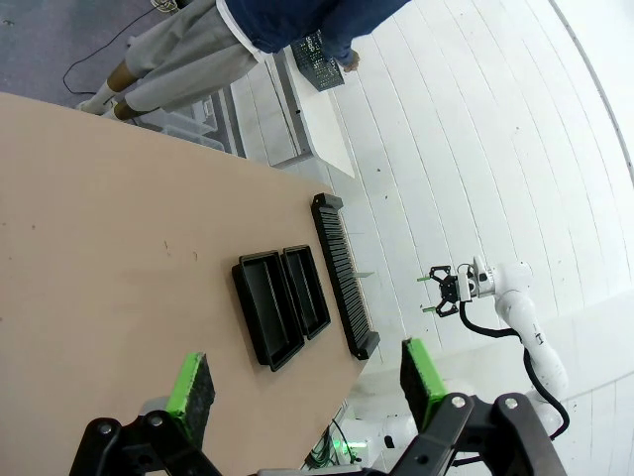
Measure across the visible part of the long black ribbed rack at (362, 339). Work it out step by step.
Physical span ≈ 48.0 cm
Edge pixels: (323, 193), (368, 357)
Apparent span = sqrt((368 - 323)^2 + (357 - 193)^2) = 170 px
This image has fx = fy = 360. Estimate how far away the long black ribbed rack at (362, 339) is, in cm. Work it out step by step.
Depth = focal length * physical span / apparent span = 360 * 48.0 / 170 = 101.6 cm
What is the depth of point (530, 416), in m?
0.079
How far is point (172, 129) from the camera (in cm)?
177.6
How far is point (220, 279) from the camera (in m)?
0.528
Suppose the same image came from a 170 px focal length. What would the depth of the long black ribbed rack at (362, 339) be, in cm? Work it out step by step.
Depth = focal length * physical span / apparent span = 170 * 48.0 / 170 = 48.0 cm
